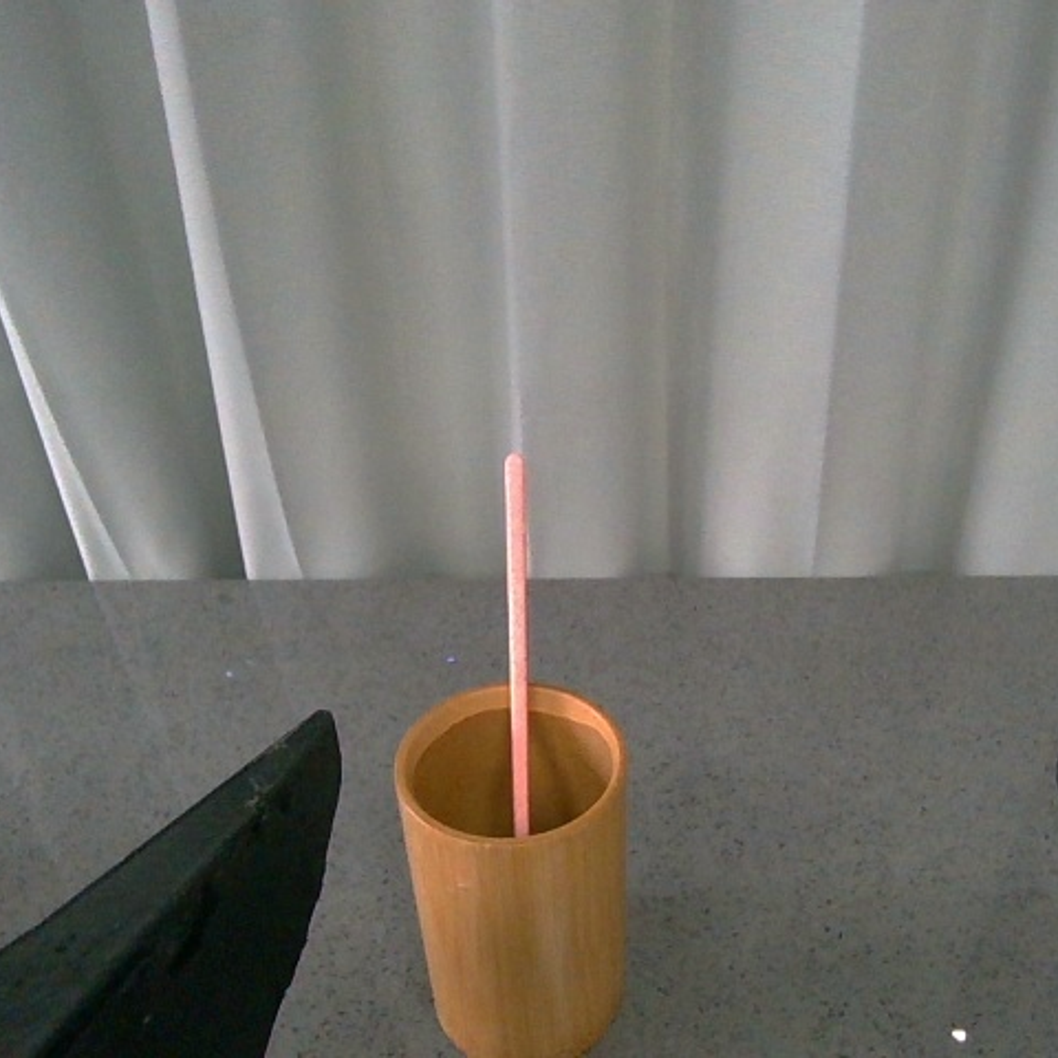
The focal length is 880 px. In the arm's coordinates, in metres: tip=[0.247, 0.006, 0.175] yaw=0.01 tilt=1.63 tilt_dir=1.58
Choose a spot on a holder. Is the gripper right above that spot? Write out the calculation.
Holder: pixel (514, 871)
Going straight down, the gripper lands: below the picture
Error right in the picture: about -0.044 m
Error up in the picture: about 0.125 m
Picture right, in the arm's axes = (cos(yaw), sin(yaw)) = (cos(0.01), sin(0.01)) = (1.000, 0.010)
Picture up, in the arm's axes = (-sin(yaw), cos(yaw)) = (-0.010, 1.000)
Move = error right * picture right + error up * picture up = -0.044 * (1.000, 0.010) + 0.125 * (-0.010, 1.000) = (-0.045, 0.125) m
Target = tip + move = (0.247, 0.006) + (-0.045, 0.125) = (0.202, 0.131) m
Length of the move = sqrt((-0.045)^2 + 0.125^2) = 0.133 m
Lined up (within 0.02 m)? 0.133 >= 0.02, so no
